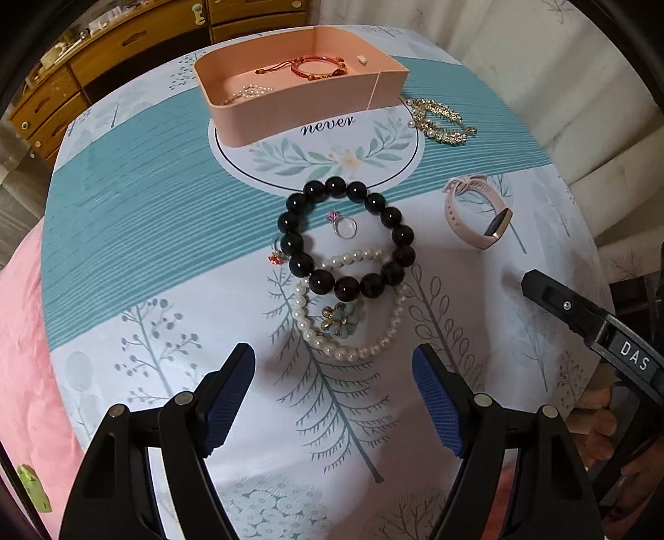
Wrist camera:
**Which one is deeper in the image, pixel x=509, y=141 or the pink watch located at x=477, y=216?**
Pixel x=509, y=141.

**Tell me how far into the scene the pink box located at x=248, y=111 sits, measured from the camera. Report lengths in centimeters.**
15.0 cm.

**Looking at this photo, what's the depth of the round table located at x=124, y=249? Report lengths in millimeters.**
151 mm.

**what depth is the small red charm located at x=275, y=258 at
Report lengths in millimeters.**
161 mm.

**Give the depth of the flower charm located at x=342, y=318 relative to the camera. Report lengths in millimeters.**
158 mm.

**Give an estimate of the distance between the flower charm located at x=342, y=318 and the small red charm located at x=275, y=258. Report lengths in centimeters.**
5.7 cm.

